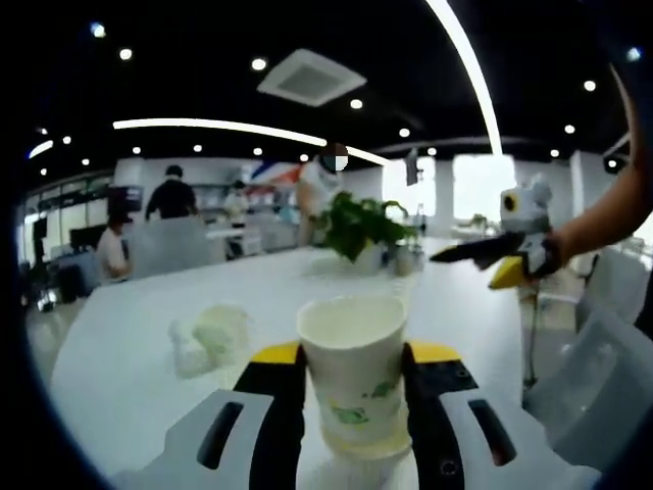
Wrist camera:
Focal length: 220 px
how far away is the surface at x=315, y=248 from the surface at x=288, y=91
Answer in meters. Digits only. -> 2.05
Hey, which is nearer the camera, the surface at x=188, y=199 or the surface at x=315, y=248? -> surface at x=315, y=248
How far off is the surface at x=278, y=261 from whoever took this picture? Answer in meters. Digits only. -> 1.02
Estimate the distance between the camera and the surface at x=441, y=350. Answer in meters. Digits only. -> 0.09
what depth is the surface at x=307, y=89 at
Answer in meters. Digits only. -> 2.01
Of the surface at x=288, y=91 and the surface at x=464, y=155, which is a longer way from the camera? -> surface at x=464, y=155
